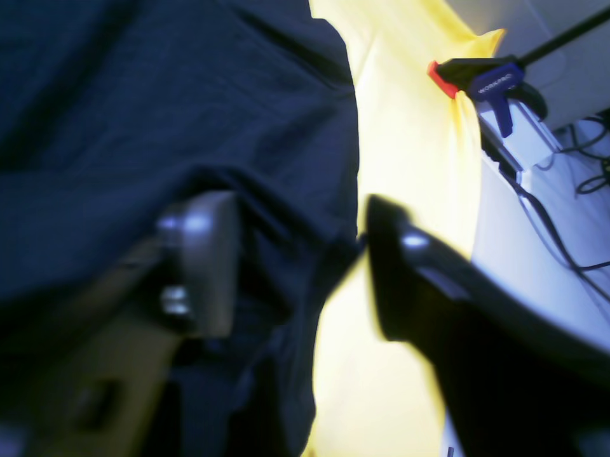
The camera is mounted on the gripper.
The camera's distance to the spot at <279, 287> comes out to 23.7cm.
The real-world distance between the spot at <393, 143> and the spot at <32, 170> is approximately 34.2cm.
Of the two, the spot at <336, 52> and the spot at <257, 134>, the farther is the spot at <336, 52>.
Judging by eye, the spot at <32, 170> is 19.1cm from the camera.
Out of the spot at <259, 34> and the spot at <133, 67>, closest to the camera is the spot at <133, 67>.
